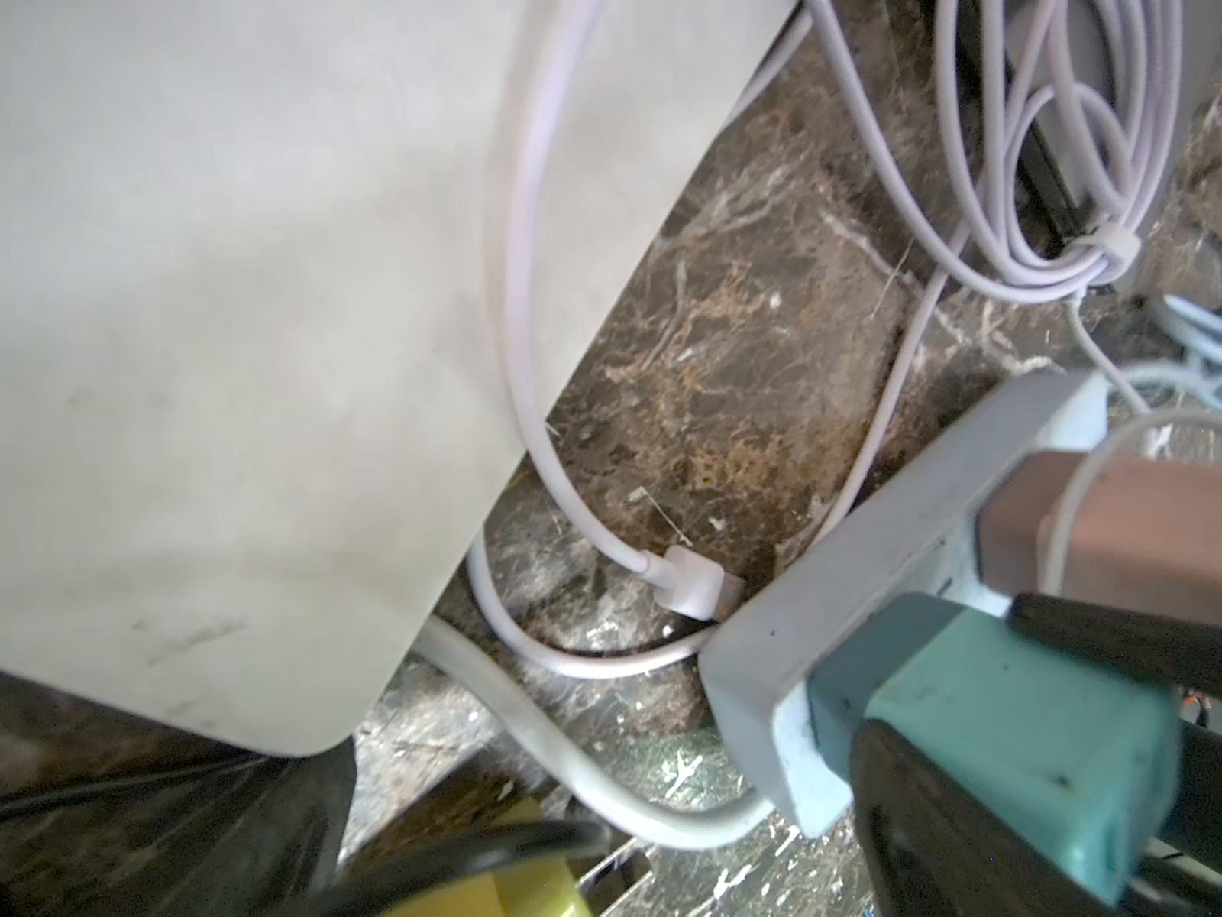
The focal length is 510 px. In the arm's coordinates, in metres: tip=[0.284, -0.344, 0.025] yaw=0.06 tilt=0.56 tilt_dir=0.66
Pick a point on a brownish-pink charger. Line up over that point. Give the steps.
Brownish-pink charger: at (1137, 539)
Where the gripper would land: (542, 676)
Offset right in the image ≈ 0.108 m
Offset up in the image ≈ 0.032 m
Image right, in the arm's axes = (cos(yaw), sin(yaw)) = (cos(0.06), sin(0.06)) = (0.998, 0.060)
Image up, in the arm's axes = (-sin(yaw), cos(yaw)) = (-0.060, 0.998)
Move = offset right × image right + offset up × image up = 0.108 × (0.998, 0.060) + 0.032 × (-0.060, 0.998) = (0.106, 0.038) m
Goal = tip + move = (0.284, -0.344) + (0.106, 0.038) = (0.390, -0.306) m
Distance to move = √(0.106² + 0.038²) = 0.113 m
Lined up before moving (within 0.02 m)? 0.113 ≥ 0.02, so no
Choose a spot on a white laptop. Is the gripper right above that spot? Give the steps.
White laptop: at (185, 318)
Where the gripper would land: (542, 676)
Offset right in the image ≈ -0.054 m
Offset up in the image ≈ 0.071 m
Image right, in the arm's axes = (cos(yaw), sin(yaw)) = (cos(0.06), sin(0.06)) = (0.998, 0.060)
Image up, in the arm's axes = (-sin(yaw), cos(yaw)) = (-0.060, 0.998)
Move = offset right × image right + offset up × image up = -0.054 × (0.998, 0.060) + 0.071 × (-0.060, 0.998) = (-0.058, 0.068) m
Goal = tip + move = (0.284, -0.344) + (-0.058, 0.068) = (0.226, -0.276) m
Distance to move = √((-0.058)² + 0.068²) = 0.089 m
Lined up (within 0.02 m)? 0.089 ≥ 0.02, so no
